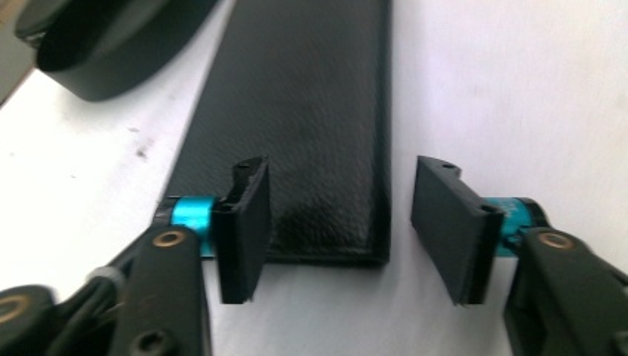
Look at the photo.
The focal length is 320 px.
[INFO] camera range to the spot at pixel (445,152): 5 inches
[INFO] camera range to the case at pixel (311,111): 5 inches
[INFO] camera range to the spot at pixel (397,149): 5 inches
[INFO] camera range to the spot at pixel (172,178): 6 inches
[INFO] camera range to the spot at pixel (310,160): 5 inches
